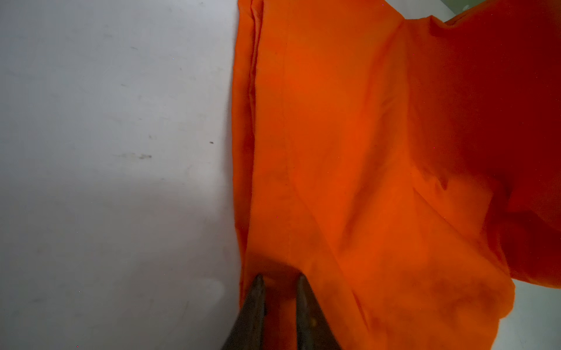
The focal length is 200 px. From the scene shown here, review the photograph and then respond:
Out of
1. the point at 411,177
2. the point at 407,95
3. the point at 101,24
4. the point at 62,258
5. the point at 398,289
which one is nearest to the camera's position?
the point at 62,258

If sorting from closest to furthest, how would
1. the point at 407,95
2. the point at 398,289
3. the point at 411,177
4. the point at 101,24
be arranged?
1. the point at 101,24
2. the point at 398,289
3. the point at 411,177
4. the point at 407,95

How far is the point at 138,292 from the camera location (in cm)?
7.7

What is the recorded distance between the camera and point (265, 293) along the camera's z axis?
8.9 centimetres

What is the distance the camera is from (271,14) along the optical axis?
5.23 inches

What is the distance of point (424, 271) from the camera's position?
137 mm

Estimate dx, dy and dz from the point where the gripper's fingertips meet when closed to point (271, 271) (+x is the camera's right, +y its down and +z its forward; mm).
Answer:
(-3, -7, -2)

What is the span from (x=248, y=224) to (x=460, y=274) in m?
0.166

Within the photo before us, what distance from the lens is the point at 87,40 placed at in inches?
3.48

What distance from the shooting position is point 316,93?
13.6 cm

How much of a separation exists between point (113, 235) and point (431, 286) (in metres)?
0.186

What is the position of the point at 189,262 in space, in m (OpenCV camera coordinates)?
(-0.040, 0.038, 0.087)

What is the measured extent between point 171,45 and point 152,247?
0.096m

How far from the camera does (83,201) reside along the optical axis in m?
0.076

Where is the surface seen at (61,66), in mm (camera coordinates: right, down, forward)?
(-91, -40, 82)

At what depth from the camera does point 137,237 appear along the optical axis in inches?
3.20

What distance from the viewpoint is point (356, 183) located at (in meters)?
0.133

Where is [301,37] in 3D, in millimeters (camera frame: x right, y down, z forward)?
(16, -90, 143)

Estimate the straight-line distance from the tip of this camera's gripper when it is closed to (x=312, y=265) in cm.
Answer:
2.0

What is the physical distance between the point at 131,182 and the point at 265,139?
0.065 m

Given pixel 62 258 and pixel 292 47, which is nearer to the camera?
pixel 62 258

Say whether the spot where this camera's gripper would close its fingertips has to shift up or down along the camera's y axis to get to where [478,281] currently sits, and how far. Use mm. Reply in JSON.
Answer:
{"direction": "down", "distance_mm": 29}

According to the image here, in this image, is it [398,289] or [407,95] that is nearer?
[398,289]

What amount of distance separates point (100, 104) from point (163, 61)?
0.035m

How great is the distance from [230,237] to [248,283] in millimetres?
22

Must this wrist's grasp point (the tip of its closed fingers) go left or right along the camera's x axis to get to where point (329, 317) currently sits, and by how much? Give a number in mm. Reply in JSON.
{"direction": "right", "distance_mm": 26}

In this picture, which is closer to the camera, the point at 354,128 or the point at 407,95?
the point at 354,128
